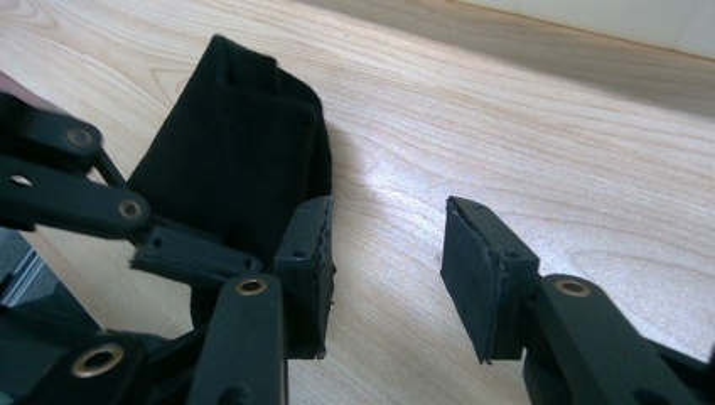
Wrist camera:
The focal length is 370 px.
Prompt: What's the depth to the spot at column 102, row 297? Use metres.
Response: 0.184

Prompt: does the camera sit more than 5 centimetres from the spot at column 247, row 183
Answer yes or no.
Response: yes

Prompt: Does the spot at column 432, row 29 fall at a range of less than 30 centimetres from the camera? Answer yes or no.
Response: yes

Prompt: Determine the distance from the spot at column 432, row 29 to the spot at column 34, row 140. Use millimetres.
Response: 160

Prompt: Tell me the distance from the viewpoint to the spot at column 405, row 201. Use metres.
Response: 0.151

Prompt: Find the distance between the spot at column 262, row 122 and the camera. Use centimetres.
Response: 11.6

